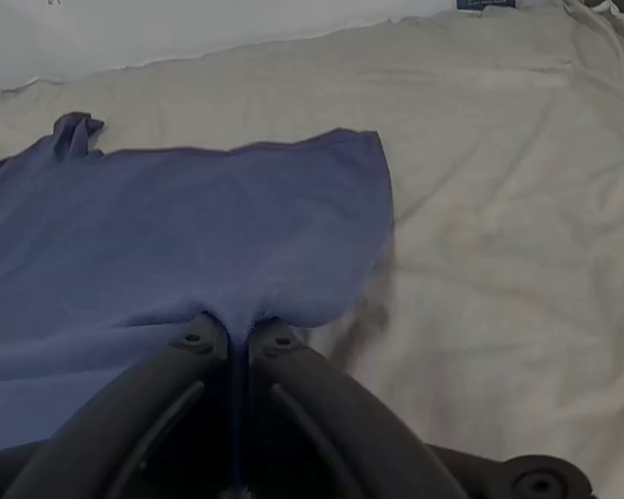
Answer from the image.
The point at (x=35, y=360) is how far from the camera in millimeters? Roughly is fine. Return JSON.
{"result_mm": 283}

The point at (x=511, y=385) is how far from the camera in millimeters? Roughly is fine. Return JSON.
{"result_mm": 265}

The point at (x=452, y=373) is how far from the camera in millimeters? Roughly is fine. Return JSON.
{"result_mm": 281}

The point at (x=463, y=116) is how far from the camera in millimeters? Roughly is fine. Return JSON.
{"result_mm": 510}

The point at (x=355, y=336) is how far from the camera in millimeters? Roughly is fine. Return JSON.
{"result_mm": 315}

